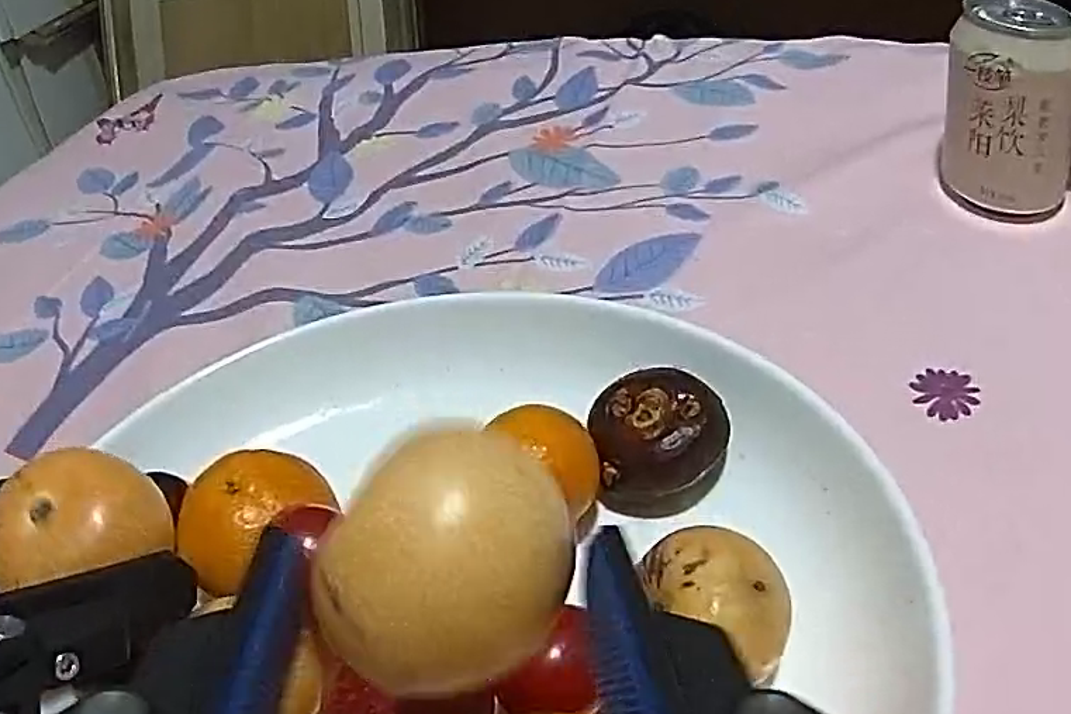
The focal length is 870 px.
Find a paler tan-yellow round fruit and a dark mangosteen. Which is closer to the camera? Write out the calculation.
Paler tan-yellow round fruit: at (446, 564), depth ≈ 10.9 cm
Dark mangosteen: at (655, 437), depth ≈ 23.5 cm
Compare the depths: 10.9 < 23.5
Answer: paler tan-yellow round fruit
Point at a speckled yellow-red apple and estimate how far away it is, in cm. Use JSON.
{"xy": [718, 595], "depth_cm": 17.5}
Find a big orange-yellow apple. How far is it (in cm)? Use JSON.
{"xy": [78, 521], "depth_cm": 16.6}
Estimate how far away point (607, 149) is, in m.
0.434
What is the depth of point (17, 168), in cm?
144.6
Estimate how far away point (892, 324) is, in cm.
29.6
